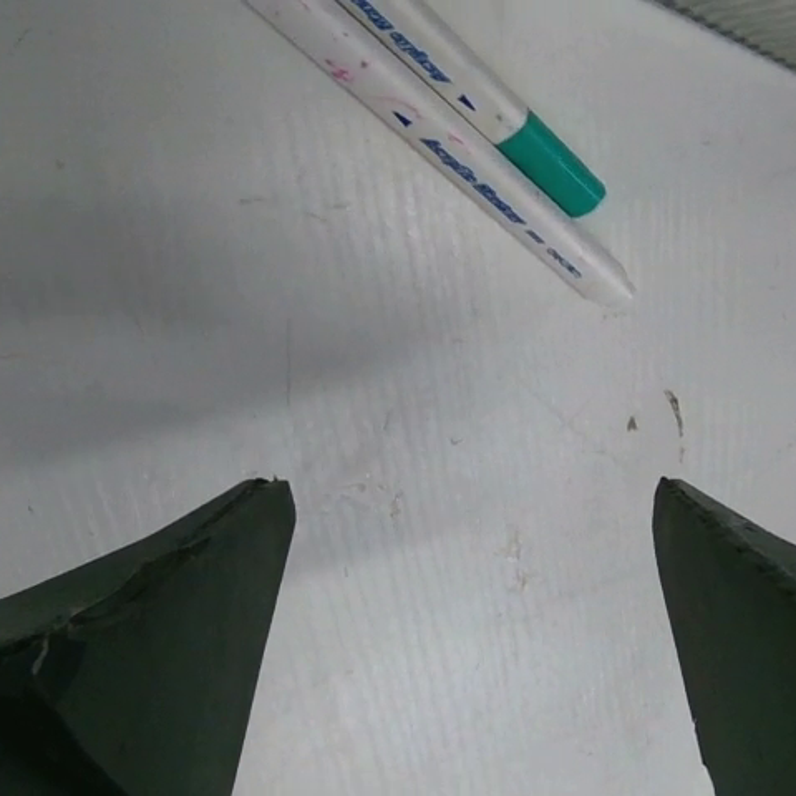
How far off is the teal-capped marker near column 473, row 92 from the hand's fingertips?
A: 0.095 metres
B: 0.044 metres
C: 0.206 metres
A
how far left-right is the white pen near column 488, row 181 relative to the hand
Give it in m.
right: 0.004 metres
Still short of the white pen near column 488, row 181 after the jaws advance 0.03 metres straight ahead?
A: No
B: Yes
B
